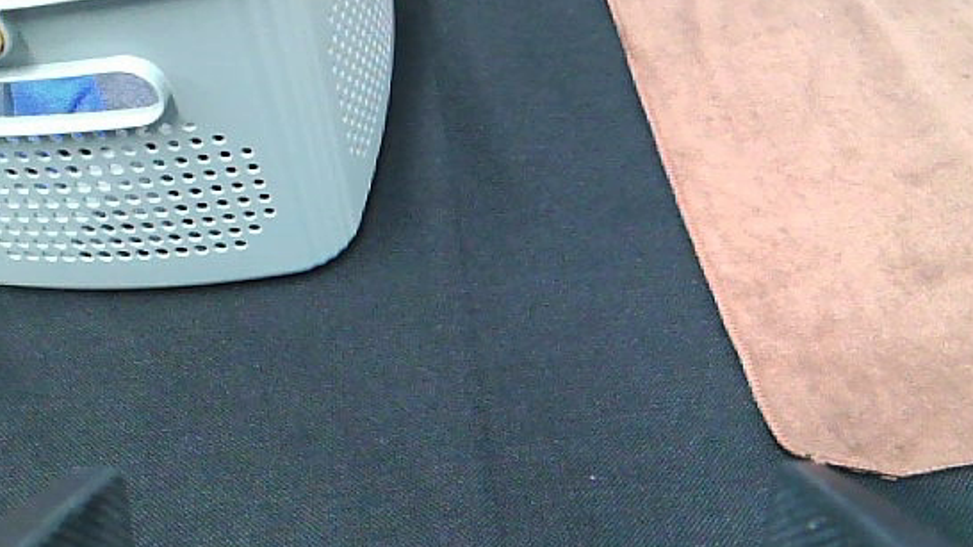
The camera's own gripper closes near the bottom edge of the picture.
How far do I need to slide sideways to line up with the basket at pixel [198, 177]?
A. right: 11.2 cm
B. left: 11.2 cm
B. left: 11.2 cm
distance camera the basket at pixel [198, 177]
A. 41.4 cm
B. 87.2 cm
C. 19.7 cm
A. 41.4 cm
